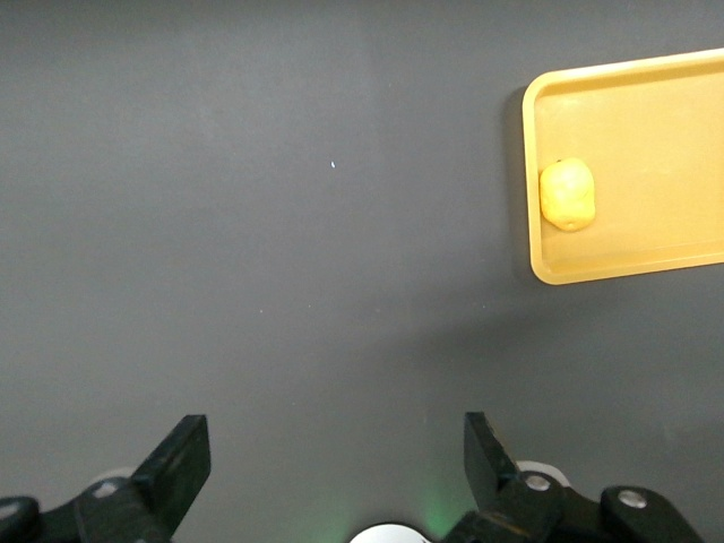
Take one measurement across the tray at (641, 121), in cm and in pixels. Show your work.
Physical size: about 26.6 cm
Edges: (622, 62), (633, 272)
Size in pixels = sqrt((633 - 622)^2 + (272 - 62)^2) = 210 px
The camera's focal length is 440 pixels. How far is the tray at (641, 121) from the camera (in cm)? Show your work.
Distance from the camera = focal length * physical size / size in pixels = 440 * 26.6 / 210 = 55.7 cm
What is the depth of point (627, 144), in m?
0.570
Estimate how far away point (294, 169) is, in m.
0.572
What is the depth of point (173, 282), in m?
0.600
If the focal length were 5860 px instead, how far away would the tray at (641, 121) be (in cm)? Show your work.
Distance from the camera = focal length * physical size / size in pixels = 5860 * 26.6 / 210 = 742.3 cm
